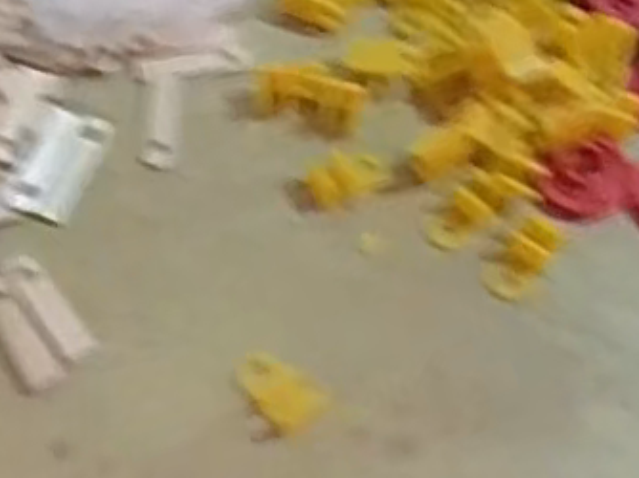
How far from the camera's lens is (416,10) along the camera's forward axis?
0.40 meters

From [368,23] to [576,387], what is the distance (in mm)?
143

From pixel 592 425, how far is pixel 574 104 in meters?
0.10

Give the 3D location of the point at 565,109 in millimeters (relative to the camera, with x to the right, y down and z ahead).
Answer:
(79, -42, 370)

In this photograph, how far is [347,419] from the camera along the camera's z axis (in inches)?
12.97

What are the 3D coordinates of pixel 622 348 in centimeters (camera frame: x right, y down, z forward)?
(9.1, 3.3, 35.3)

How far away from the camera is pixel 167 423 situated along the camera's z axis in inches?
12.78

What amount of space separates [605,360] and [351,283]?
79 millimetres

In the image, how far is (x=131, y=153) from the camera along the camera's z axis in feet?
1.20

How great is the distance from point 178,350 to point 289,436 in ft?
0.14

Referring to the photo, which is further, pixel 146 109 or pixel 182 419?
pixel 146 109

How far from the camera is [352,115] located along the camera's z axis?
37.3cm

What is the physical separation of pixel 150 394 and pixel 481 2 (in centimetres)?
18.2

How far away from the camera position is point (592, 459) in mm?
330

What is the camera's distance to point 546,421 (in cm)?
33.4

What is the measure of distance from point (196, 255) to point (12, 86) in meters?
0.09

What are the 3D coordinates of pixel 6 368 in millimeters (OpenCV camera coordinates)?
(-92, 38, 326)

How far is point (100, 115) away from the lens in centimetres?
36.8

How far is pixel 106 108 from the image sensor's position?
1.212 ft

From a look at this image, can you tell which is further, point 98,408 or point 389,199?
point 389,199

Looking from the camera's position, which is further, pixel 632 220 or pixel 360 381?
pixel 632 220
